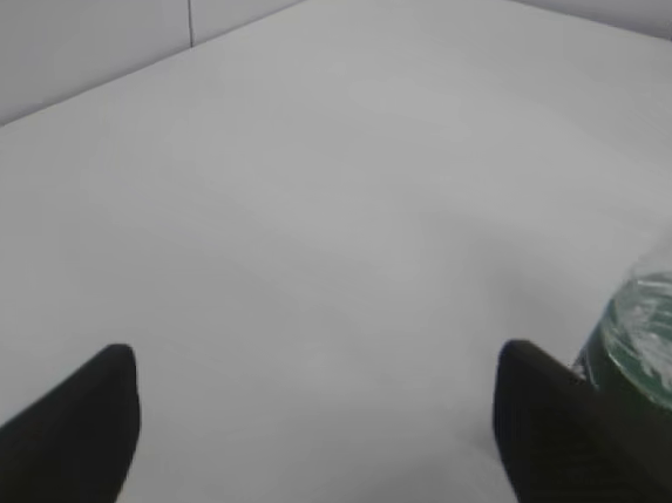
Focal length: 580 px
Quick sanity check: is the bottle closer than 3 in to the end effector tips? no
